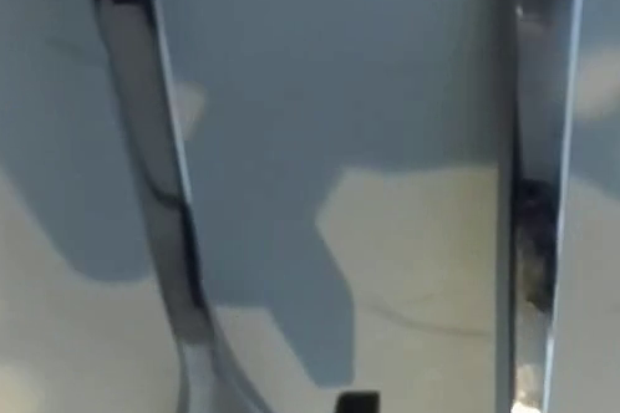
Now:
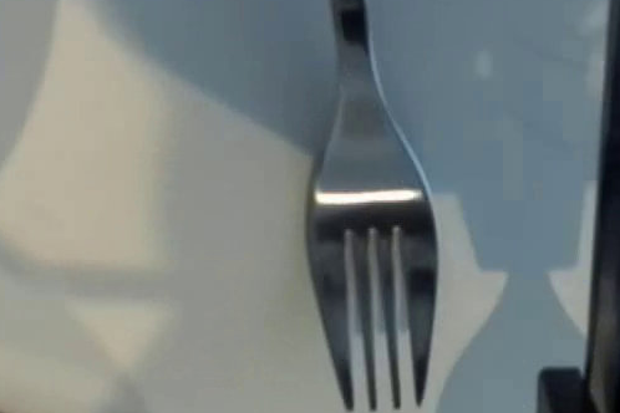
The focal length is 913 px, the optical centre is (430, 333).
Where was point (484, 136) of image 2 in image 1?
hidden
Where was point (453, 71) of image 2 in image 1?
[316, 346]
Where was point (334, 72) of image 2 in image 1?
[187, 359]
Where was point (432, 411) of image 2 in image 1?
out of view
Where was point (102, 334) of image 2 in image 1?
out of view
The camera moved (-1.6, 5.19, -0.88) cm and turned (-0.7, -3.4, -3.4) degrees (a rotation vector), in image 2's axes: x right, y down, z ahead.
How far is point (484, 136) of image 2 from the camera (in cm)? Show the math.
Same point in image 1: hidden, so can't triangulate
Depth ≈ 18.9 cm
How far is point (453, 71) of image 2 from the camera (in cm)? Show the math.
Same point in image 1: (316, 346)
Lens distortion: small
With the camera's turn undone = (316, 346) rotated by (0.7, 3.4, 3.4) degrees = (370, 330)
Parallax in y = 330 - 71 = 259 px
Pixels from centre = 330 - 333 = -3 px
Depth = (focal length · move down - pixels from centre · move ahead) / parallax = (913 · 5.19 - (-3) · (-0.88)) / 259 = (4738.47 - 2.64) / 259 = 4735.83 / 259 = 18.3 cm
